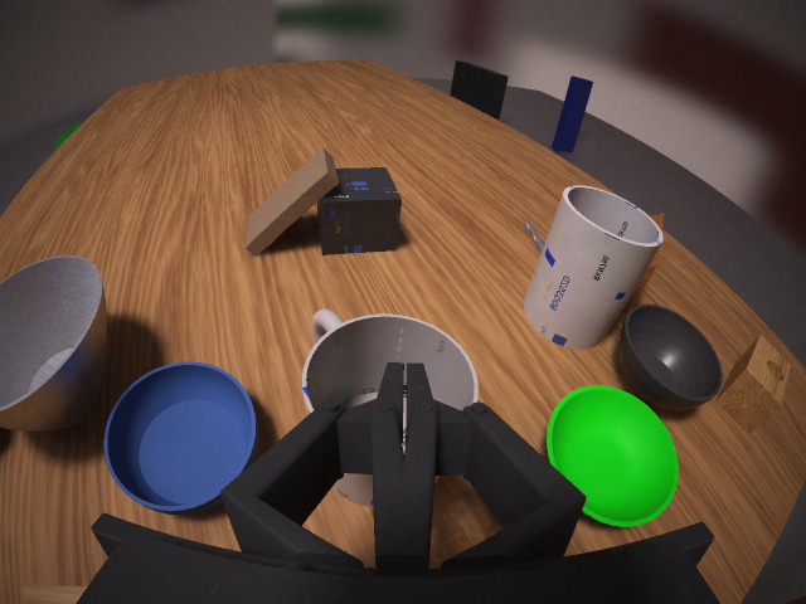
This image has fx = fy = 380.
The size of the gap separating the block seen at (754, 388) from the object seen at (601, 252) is 12.0 centimeters.
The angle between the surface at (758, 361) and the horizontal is 1°.
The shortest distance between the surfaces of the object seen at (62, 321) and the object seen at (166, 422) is 2.0 centimeters.
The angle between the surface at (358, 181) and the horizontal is 0°.
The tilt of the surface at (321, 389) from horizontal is 90°.
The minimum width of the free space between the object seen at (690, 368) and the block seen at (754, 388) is 2.8 centimeters.
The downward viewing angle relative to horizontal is 43°.
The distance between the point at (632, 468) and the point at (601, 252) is 13.8 centimeters.
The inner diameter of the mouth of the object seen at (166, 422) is 8.3 centimeters.
